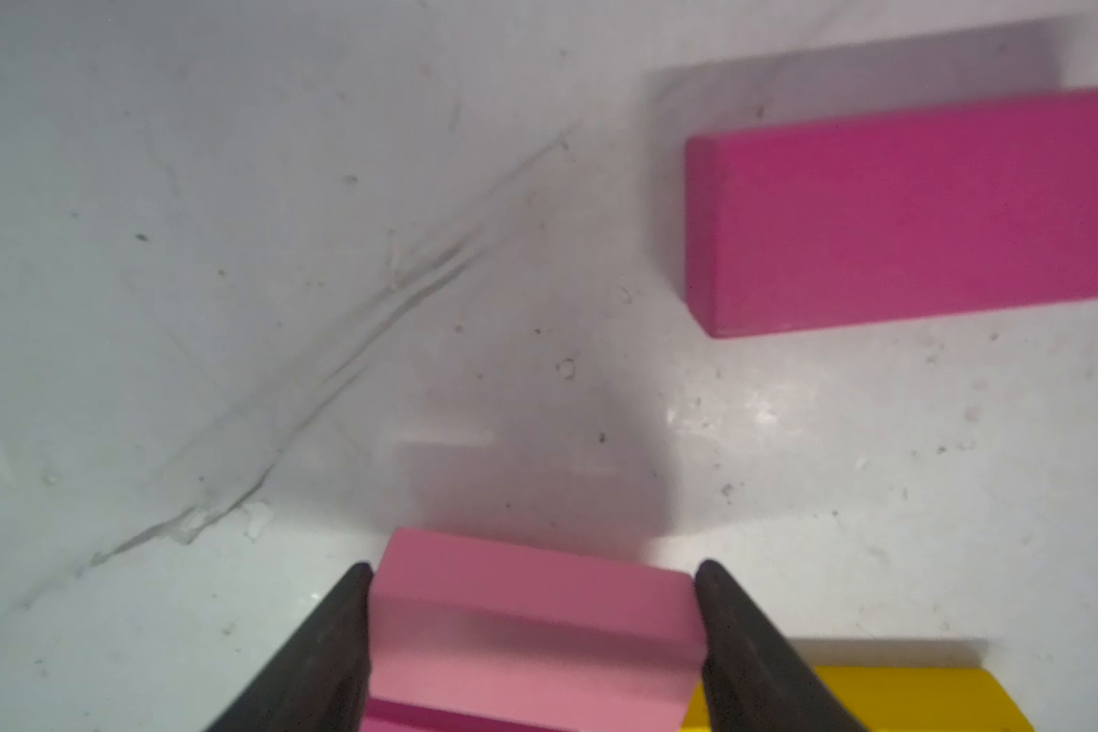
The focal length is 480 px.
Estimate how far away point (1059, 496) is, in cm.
10.1
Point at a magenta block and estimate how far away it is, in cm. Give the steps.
Position in the image: (913, 211)
Edge pixels: (920, 107), (942, 315)
Span in pixels = √((942 - 920)² + (315 - 107)²) = 209 px
Real span ≈ 2.9 cm
Depth = focal length × real span / span in pixels = 480 × 2.9 / 209 = 6.7 cm
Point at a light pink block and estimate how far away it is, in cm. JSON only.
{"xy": [532, 628], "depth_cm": 8.4}
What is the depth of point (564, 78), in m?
0.07
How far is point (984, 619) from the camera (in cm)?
11.3
